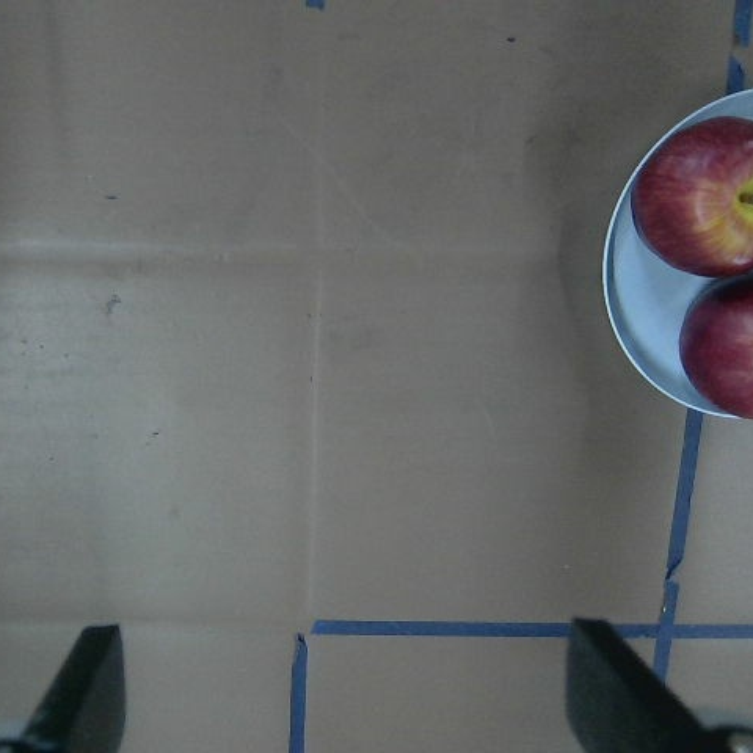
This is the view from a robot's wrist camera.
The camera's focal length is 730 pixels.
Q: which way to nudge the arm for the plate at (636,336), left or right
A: From what I can see, right.
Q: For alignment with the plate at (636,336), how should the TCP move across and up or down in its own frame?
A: You'd move 0.189 m right and 0.057 m up.
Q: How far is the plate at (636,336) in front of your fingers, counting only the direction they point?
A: About 0.266 m, forward only.
